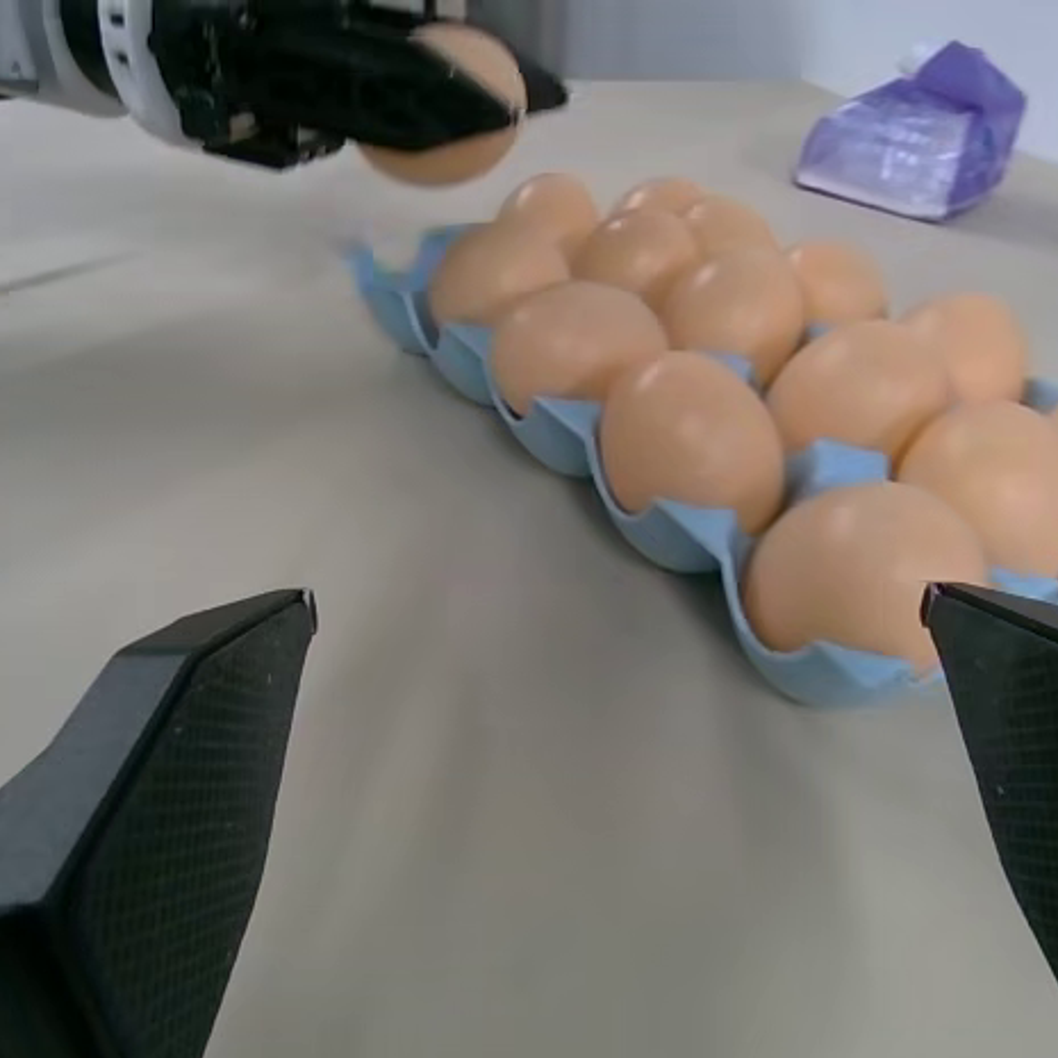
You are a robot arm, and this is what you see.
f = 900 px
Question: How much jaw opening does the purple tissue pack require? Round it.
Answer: Probably around 9 cm.

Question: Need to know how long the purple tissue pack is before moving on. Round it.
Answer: My estimate is 13 cm.

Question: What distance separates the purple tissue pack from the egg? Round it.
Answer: Looks like 38 cm.

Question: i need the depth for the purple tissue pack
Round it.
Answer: Estimated at 53 cm.

